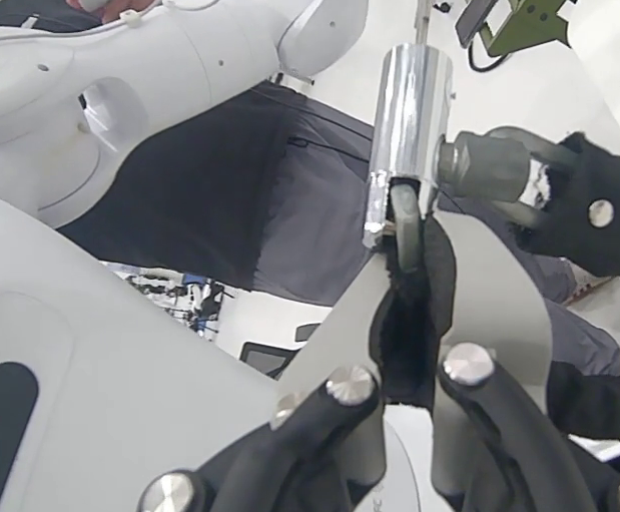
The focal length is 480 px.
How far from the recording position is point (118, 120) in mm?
417

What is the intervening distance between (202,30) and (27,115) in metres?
0.149

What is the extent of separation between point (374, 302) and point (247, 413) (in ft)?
0.737

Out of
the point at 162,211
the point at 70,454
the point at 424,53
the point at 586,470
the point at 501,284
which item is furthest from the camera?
the point at 162,211

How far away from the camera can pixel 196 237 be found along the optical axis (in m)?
0.816

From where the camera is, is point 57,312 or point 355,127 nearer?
point 57,312

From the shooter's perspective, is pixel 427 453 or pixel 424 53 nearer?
pixel 424 53

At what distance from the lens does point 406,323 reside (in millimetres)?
110

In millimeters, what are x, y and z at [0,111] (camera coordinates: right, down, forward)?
(-197, -92, 342)

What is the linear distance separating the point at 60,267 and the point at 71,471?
95 millimetres

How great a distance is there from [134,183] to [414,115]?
712 millimetres

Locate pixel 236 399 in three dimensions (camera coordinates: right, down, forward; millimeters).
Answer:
(-43, 87, 305)

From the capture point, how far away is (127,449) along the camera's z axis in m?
0.242

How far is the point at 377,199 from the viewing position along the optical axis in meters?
0.119

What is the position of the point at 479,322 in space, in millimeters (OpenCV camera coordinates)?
(33, 13, 91)

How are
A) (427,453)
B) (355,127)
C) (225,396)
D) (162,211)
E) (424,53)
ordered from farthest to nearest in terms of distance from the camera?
(355,127) > (162,211) > (427,453) > (225,396) > (424,53)

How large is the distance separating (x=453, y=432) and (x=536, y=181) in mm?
66

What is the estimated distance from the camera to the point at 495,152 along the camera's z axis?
0.113 meters

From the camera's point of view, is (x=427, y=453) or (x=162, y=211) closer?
(x=427, y=453)

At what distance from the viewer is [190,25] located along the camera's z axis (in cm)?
41.2

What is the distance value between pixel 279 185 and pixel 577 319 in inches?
29.31

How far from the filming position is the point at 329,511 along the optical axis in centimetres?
7.9

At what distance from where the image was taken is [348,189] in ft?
2.773
